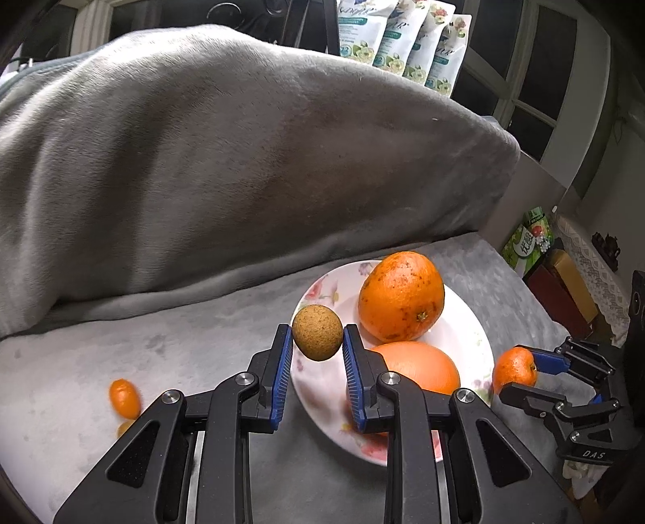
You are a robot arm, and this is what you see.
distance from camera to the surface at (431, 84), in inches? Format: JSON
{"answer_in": 13.3}

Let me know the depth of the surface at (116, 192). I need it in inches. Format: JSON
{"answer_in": 4.4}

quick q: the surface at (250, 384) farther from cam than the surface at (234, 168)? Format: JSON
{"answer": false}

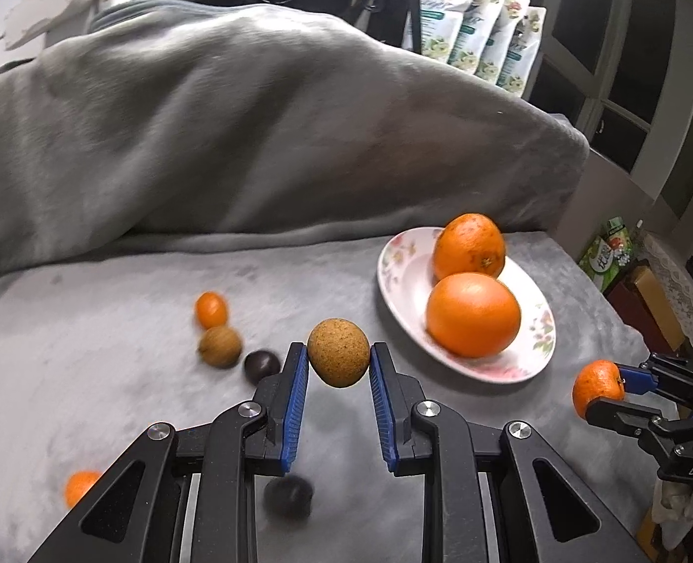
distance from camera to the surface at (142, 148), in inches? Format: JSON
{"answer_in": 6.6}

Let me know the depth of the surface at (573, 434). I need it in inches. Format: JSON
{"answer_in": 7.2}

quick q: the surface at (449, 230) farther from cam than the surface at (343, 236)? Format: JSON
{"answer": false}

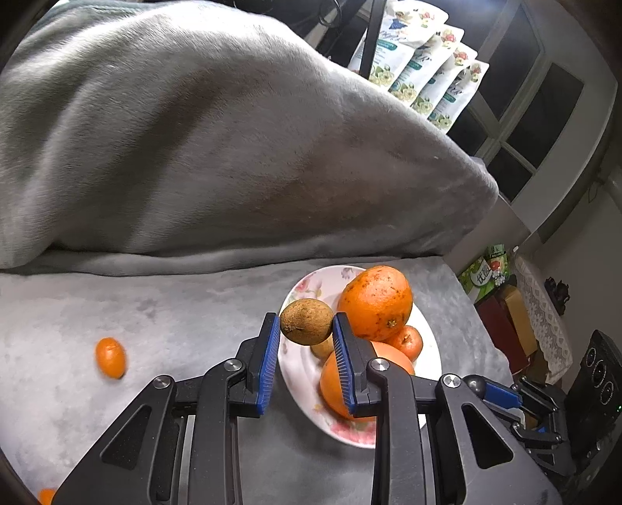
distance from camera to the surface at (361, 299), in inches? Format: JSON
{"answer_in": 7.3}

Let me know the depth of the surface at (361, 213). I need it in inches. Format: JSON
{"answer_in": 9.7}

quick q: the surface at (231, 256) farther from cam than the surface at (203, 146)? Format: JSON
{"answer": true}

